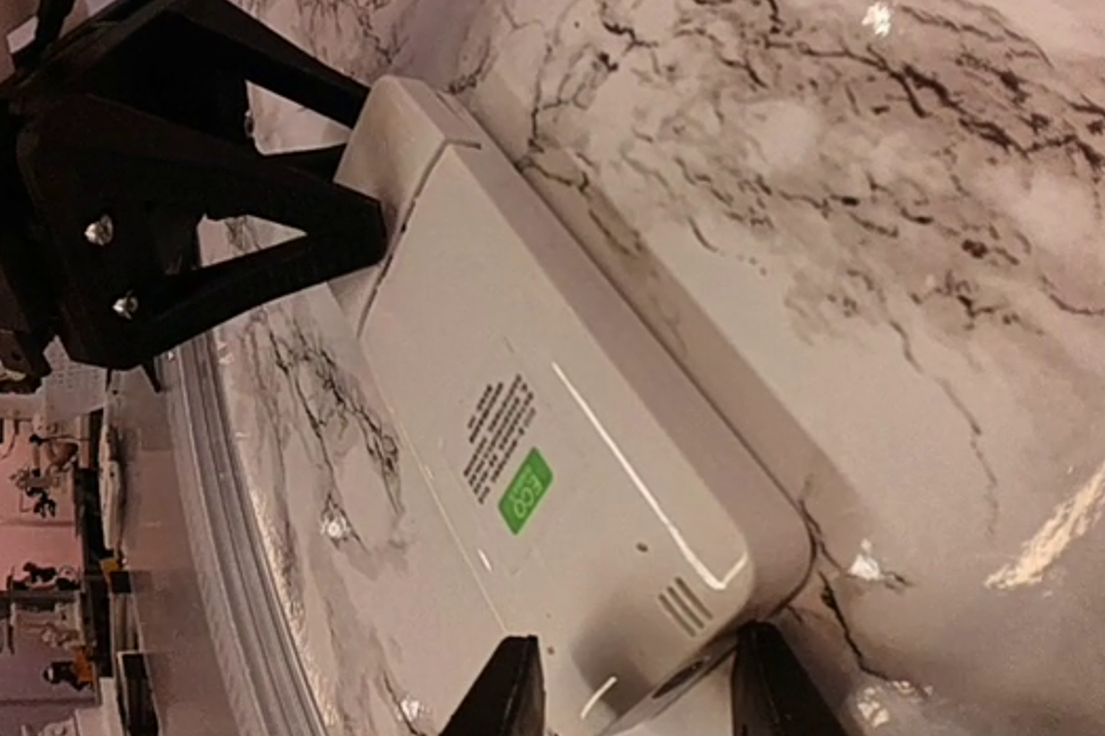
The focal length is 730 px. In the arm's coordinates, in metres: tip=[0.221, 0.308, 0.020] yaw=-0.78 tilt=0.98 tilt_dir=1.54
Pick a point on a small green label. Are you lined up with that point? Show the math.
Small green label: at (524, 488)
Spot straight below the gripper: (638, 660)
Gap right in the image ~ -0.020 m
Gap up in the image ~ 0.023 m
Image right, in the arm's axes = (cos(yaw), sin(yaw)) = (cos(-0.78), sin(-0.78)) = (0.711, -0.703)
Image up, in the arm's axes = (-sin(yaw), cos(yaw)) = (0.703, 0.711)
Move = gap right * image right + gap up * image up = -0.020 * (0.711, -0.703) + 0.023 * (0.703, 0.711) = (0.002, 0.030) m
Target = tip + move = (0.221, 0.308) + (0.002, 0.030) = (0.223, 0.338) m
Length of the move = sqrt(0.002**2 + 0.030**2) = 0.030 m
Lined up (within 0.02 m)? 0.030 >= 0.02, so no
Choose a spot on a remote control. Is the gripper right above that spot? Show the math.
Remote control: at (576, 408)
Spot straight below the gripper: (638, 660)
Gap right in the image ~ -0.008 m
Gap up in the image ~ 0.036 m
Image right, in the arm's axes = (cos(yaw), sin(yaw)) = (cos(-0.78), sin(-0.78)) = (0.711, -0.703)
Image up, in the arm's axes = (-sin(yaw), cos(yaw)) = (0.703, 0.711)
Move = gap right * image right + gap up * image up = -0.008 * (0.711, -0.703) + 0.036 * (0.703, 0.711) = (0.020, 0.031) m
Target = tip + move = (0.221, 0.308) + (0.020, 0.031) = (0.241, 0.339) m
Length of the move = sqrt(0.020**2 + 0.031**2) = 0.037 m
Lined up (within 0.02 m)? 0.037 >= 0.02, so no
